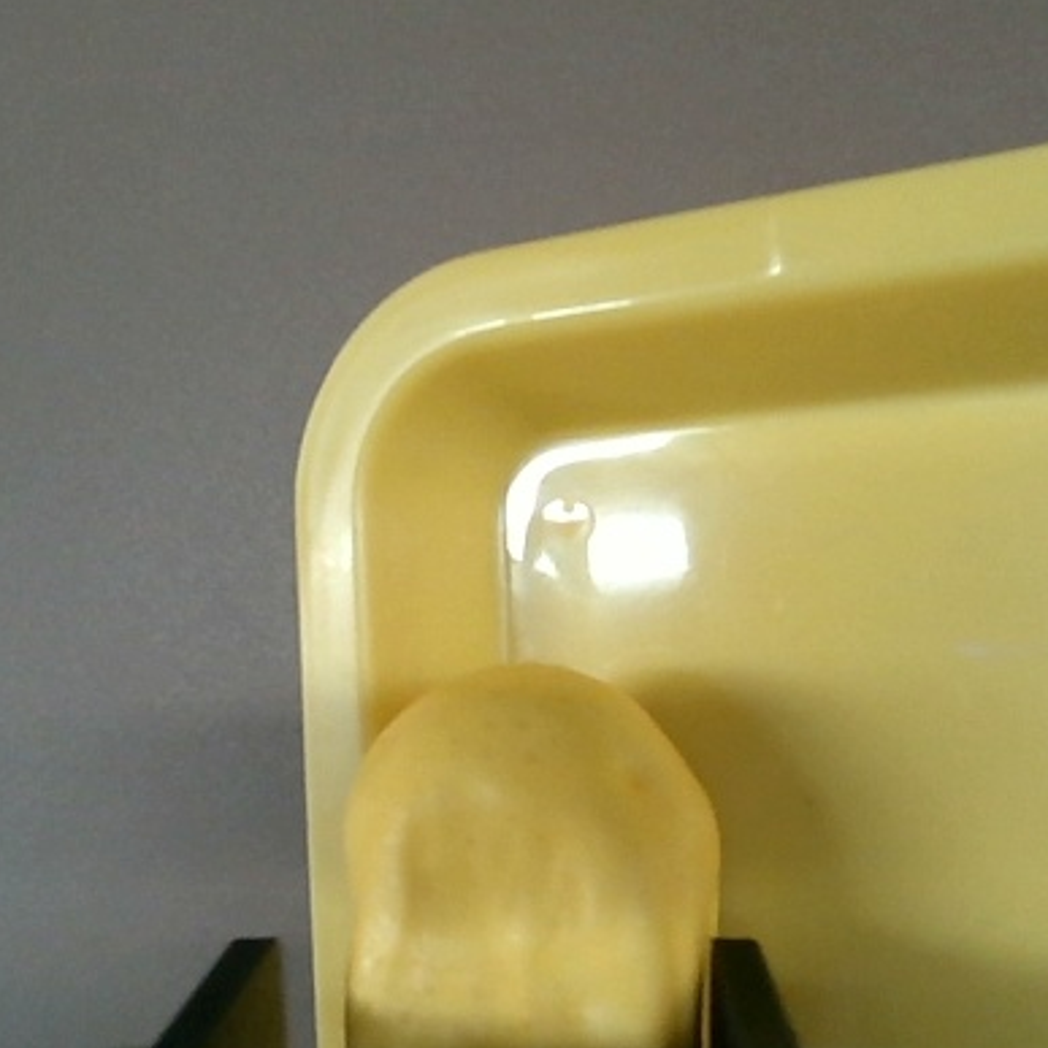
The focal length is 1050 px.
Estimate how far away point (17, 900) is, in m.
0.260
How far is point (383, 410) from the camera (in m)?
0.176
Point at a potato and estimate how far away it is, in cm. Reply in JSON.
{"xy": [532, 989], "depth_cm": 13.4}
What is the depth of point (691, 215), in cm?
14.8
